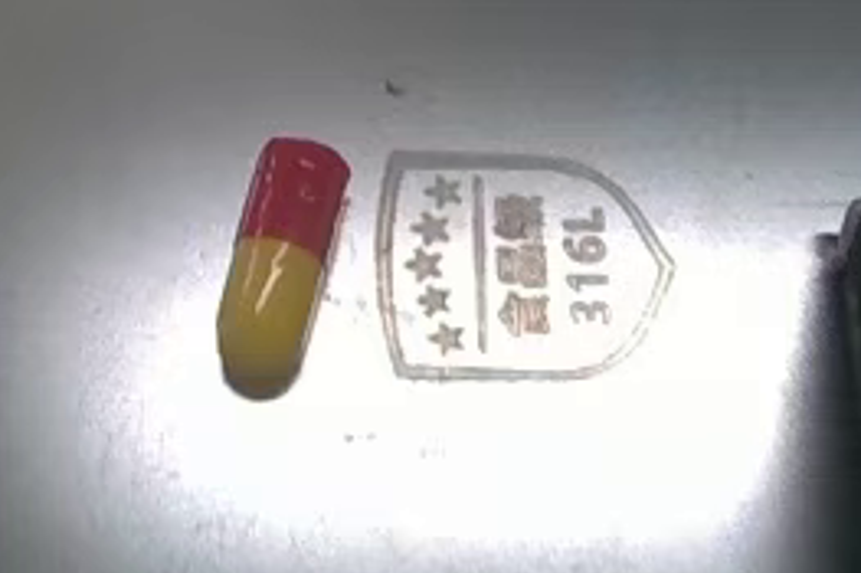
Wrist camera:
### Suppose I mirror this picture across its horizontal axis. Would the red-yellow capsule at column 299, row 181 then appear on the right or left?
Left

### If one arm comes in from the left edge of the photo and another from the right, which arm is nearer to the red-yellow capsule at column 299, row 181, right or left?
Left

